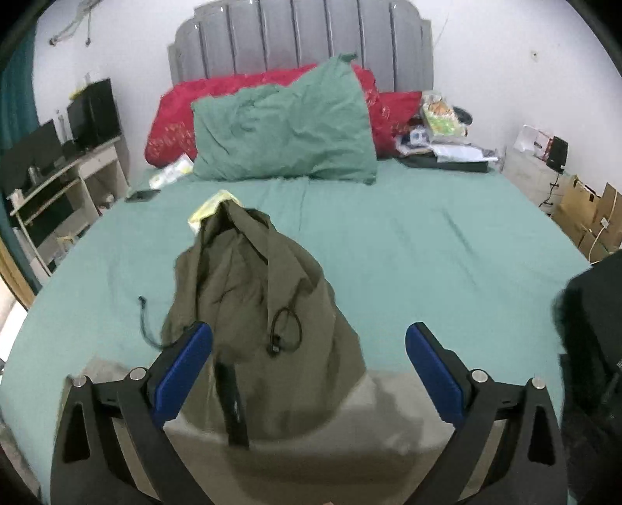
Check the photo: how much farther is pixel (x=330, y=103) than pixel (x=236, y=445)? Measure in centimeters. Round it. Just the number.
33

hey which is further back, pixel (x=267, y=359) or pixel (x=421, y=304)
pixel (x=421, y=304)

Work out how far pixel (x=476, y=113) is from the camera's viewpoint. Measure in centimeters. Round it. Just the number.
101

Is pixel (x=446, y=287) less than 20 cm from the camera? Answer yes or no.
no

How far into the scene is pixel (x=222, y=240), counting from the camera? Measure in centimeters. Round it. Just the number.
31

